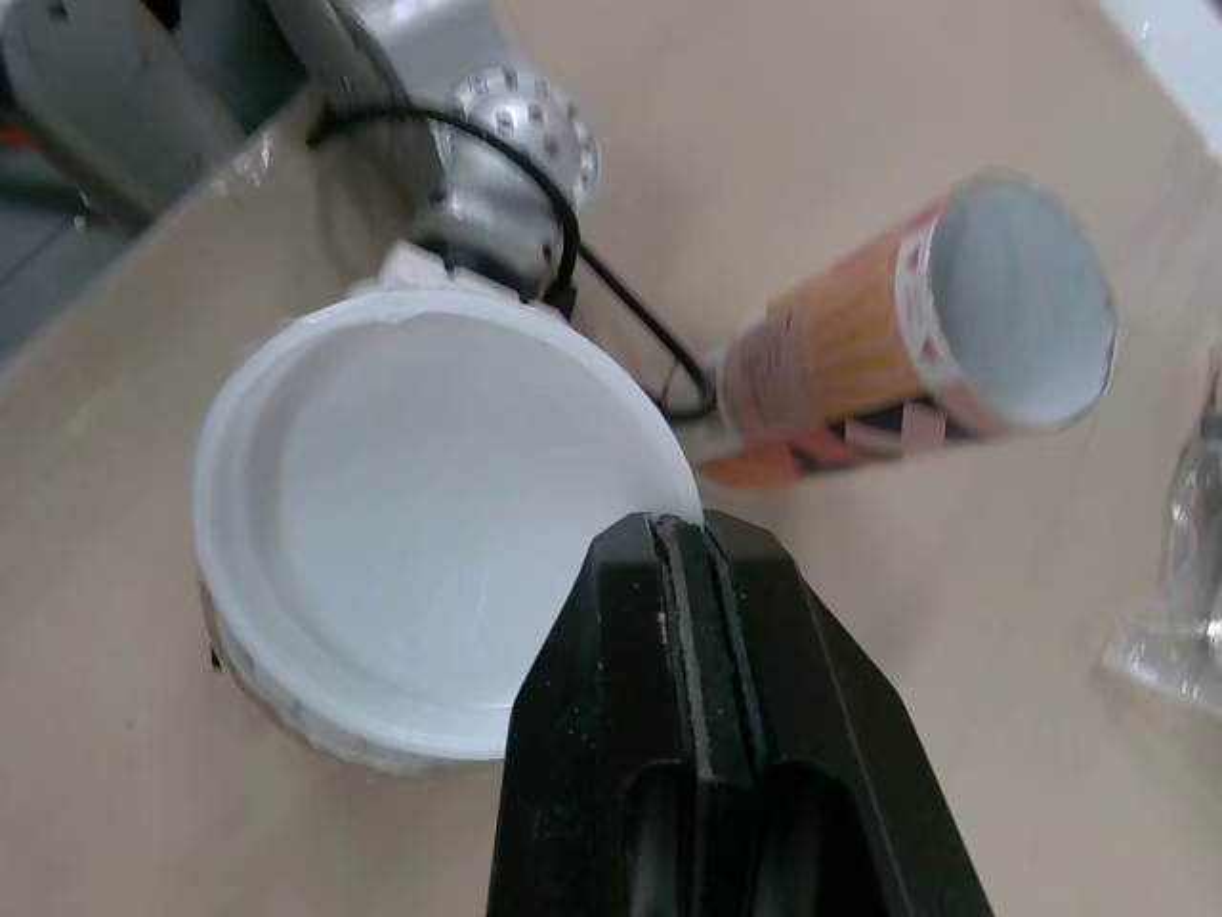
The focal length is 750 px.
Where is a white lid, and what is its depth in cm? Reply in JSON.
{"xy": [413, 463], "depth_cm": 10.4}
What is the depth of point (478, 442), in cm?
10.5
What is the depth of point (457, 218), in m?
0.224
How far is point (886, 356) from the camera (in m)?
0.188
